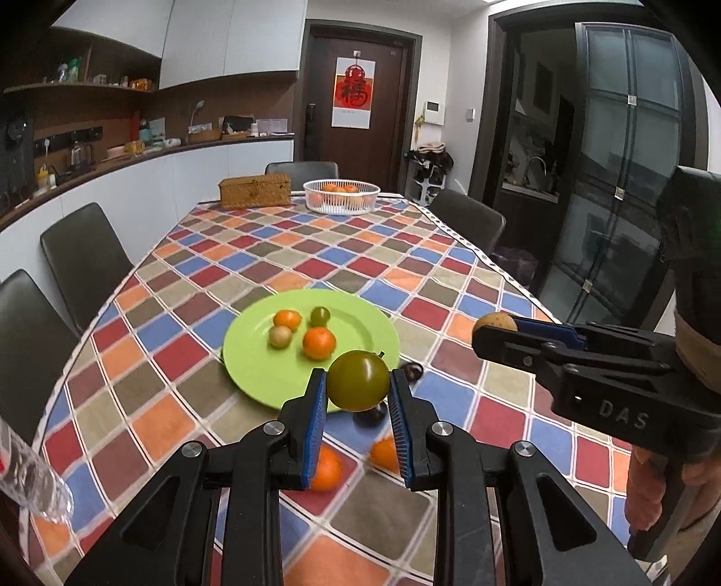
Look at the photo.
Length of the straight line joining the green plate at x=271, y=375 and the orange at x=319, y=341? 6.7 centimeters
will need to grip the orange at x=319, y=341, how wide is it 3.9 centimeters
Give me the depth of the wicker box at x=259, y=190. 82.8 centimeters
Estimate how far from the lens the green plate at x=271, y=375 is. 29.3 centimeters
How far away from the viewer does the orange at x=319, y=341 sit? 30.8 centimeters
